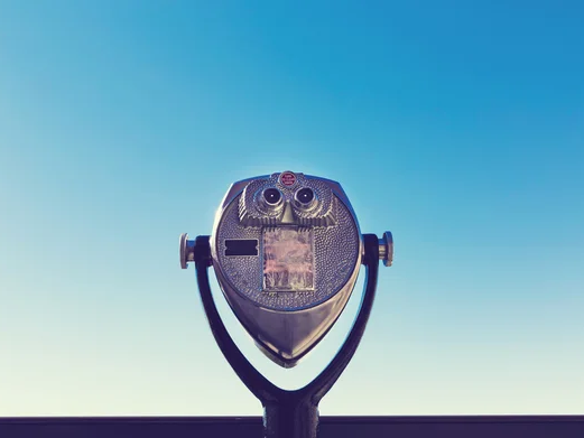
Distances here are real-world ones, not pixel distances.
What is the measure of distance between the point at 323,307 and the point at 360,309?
103 millimetres

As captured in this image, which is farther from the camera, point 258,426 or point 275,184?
point 258,426

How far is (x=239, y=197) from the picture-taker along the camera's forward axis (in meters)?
1.10

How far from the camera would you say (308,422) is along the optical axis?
1010 millimetres

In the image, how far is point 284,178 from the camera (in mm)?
1103

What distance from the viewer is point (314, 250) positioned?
108 cm

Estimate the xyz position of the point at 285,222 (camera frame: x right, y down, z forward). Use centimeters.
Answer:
(-1, 1, 108)

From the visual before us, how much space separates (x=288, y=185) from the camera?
109 centimetres

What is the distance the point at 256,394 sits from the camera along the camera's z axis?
102 cm

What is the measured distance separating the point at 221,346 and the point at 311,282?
0.22 metres

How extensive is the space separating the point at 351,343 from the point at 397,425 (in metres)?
0.60

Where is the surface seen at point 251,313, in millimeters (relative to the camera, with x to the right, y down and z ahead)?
(-83, 193, 1064)

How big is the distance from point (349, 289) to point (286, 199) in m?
0.23

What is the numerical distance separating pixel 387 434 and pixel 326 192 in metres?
0.83

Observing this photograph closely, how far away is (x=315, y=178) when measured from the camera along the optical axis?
1.12 meters

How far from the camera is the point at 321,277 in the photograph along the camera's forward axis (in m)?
1.08

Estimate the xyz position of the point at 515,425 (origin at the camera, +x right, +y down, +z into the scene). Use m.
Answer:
(0.66, 0.61, 1.55)

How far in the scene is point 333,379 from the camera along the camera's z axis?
1.04 meters

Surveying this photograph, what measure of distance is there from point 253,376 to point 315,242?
0.97ft

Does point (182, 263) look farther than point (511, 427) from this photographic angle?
No

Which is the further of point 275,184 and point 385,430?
point 385,430
